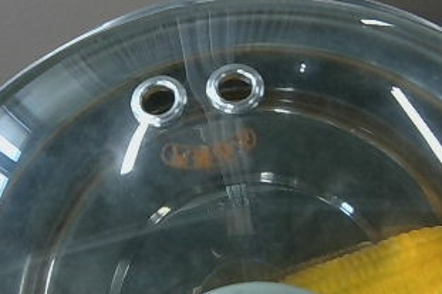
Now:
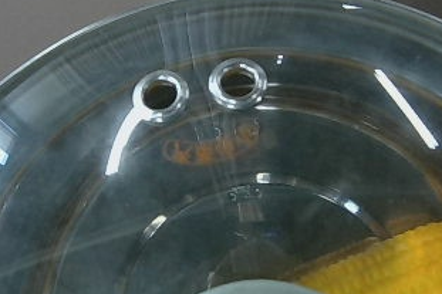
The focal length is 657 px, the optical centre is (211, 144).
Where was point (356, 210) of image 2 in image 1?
[351, 213]
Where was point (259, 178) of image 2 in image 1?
[266, 177]
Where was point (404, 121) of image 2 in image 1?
[411, 130]
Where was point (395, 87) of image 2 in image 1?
[406, 96]
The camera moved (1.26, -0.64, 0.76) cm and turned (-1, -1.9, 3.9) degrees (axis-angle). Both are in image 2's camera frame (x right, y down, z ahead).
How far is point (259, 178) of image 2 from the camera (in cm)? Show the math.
Same point in image 1: (266, 177)
Lens distortion: small
With the camera's turn undone = (266, 177) rotated by (1, 1.9, -3.9) degrees = (290, 161)
Disparity in x = 290 − 259 = 31 px
Pixels from centre = 290 − 211 = 79 px
Depth = (focal length × move right − pixels from centre × move ahead) / disparity = (657 × 1.26 − 79 × 0.76) / 31 = (827.82 − 60.04) / 31 = 767.78 / 31 = 24.8 cm
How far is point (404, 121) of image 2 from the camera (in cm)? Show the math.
Same point in image 1: (411, 130)
Lens distortion: small
With the camera's turn undone = (411, 130) rotated by (1, 1.9, -3.9) degrees = (433, 104)
Disparity in x = 433 − 404 = 29 px
Pixels from centre = 433 − 211 = 222 px
Depth = (focal length × move right − pixels from centre × move ahead) / disparity = (657 × 1.26 − 222 × 0.76) / 29 = (827.82 − 168.72) / 29 = 659.1 / 29 = 22.7 cm
